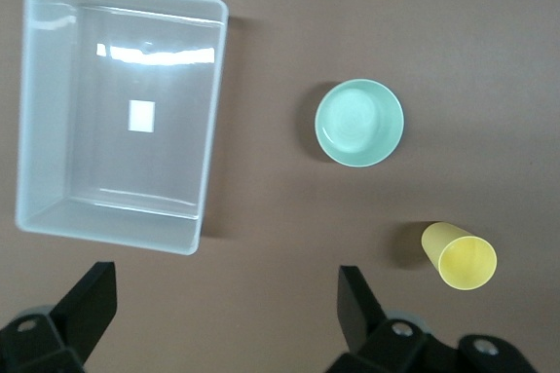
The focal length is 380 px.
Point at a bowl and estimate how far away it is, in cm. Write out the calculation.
Pixel: (360, 121)
Endpoints: (315, 123), (403, 123)
Size in the image = 403 - 315 = 88 px
Actual size ≈ 12.1 cm
Distance from the camera = focal length * actual size / size in the image = 380 * 12.1 / 88 = 52.2 cm
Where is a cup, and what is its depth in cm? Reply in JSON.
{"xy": [461, 256], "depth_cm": 54.3}
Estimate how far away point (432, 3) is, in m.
0.530
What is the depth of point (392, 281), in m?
0.591
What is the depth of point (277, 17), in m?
0.539
